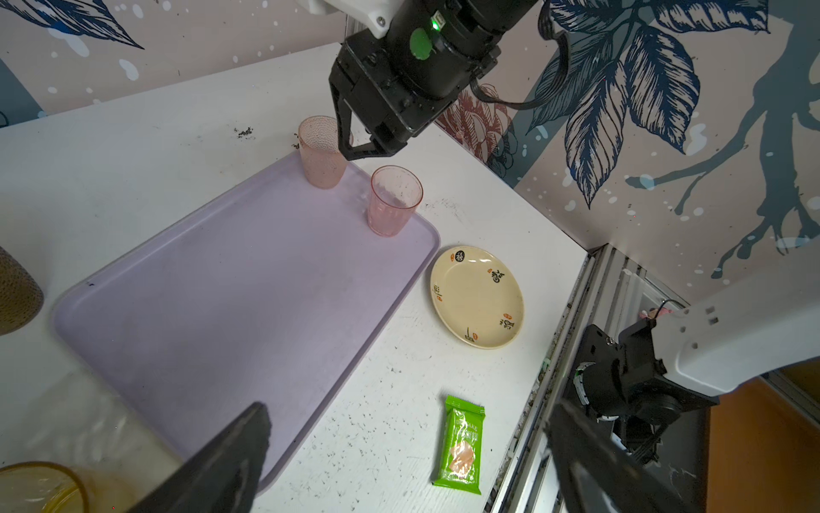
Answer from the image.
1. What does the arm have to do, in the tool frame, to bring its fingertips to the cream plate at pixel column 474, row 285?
right by 10.6cm, down by 15.9cm, forward by 31.3cm
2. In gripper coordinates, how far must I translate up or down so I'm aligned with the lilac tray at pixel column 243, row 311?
down by 12.1cm
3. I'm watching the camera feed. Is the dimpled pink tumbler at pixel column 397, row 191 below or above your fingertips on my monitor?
above
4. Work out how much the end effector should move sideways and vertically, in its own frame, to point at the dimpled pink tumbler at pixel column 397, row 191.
left by 1.2cm, down by 3.5cm
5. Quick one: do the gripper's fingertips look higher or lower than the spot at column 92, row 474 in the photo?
higher
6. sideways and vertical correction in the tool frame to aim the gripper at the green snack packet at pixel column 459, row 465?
right by 5.7cm, down by 24.6cm
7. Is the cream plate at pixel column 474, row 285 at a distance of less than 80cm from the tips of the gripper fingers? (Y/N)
Y
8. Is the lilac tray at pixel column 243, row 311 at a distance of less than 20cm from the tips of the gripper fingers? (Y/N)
N
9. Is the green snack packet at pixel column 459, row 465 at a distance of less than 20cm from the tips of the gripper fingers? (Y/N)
N
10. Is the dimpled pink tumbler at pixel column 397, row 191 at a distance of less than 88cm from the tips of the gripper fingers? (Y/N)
Y
